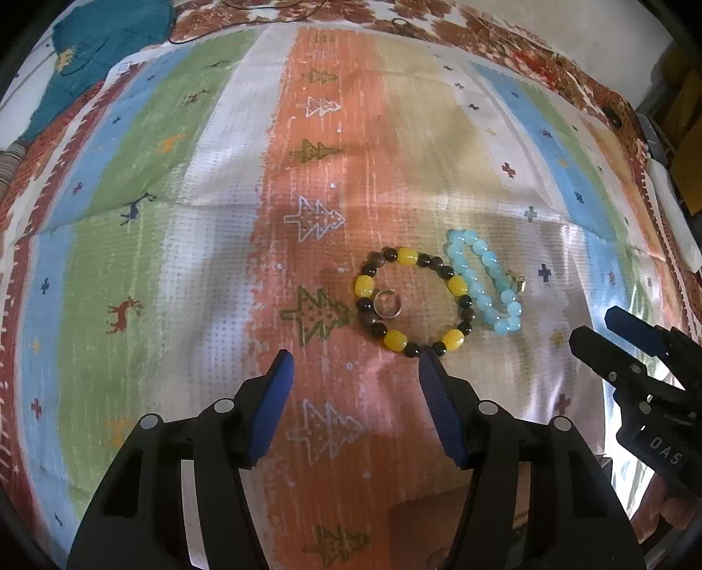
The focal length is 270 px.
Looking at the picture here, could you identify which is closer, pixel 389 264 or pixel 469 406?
pixel 469 406

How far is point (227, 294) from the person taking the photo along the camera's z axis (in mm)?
150

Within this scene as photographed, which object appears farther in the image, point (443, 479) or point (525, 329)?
point (525, 329)

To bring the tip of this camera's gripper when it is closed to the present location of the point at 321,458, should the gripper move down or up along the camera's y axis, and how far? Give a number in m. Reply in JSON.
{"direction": "down", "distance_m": 0.059}

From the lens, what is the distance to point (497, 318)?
0.17m

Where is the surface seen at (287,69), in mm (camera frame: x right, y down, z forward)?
(-80, -256, 230)

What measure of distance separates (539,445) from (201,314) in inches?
6.87

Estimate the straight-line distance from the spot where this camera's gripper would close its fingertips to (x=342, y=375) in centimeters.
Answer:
2.4

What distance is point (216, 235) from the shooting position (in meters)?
0.16

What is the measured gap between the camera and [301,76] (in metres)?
0.23

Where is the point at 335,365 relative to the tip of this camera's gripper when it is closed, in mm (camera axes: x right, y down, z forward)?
(-11, 9, 19)

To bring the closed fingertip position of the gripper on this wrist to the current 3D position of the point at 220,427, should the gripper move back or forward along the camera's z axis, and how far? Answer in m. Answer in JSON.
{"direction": "back", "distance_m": 0.066}

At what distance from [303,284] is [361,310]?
0.126 feet

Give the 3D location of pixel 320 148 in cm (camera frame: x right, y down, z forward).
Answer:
(-2.9, -11.5, 19.9)

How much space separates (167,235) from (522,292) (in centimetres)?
26.7

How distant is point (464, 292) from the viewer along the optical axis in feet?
0.57

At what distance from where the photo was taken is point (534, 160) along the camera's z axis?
0.24m

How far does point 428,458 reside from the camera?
0.458ft

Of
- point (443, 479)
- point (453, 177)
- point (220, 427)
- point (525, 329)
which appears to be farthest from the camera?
point (453, 177)

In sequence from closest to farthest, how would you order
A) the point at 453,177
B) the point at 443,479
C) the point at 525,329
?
the point at 443,479 → the point at 525,329 → the point at 453,177

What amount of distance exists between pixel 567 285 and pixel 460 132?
18.7 centimetres

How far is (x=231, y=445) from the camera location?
0.06m

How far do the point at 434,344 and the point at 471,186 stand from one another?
0.460ft

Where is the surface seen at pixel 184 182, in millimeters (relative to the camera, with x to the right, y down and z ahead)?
(-133, -83, 166)

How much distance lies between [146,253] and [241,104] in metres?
0.17

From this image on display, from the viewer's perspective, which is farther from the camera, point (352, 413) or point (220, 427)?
point (352, 413)

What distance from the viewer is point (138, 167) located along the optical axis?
16.6 centimetres
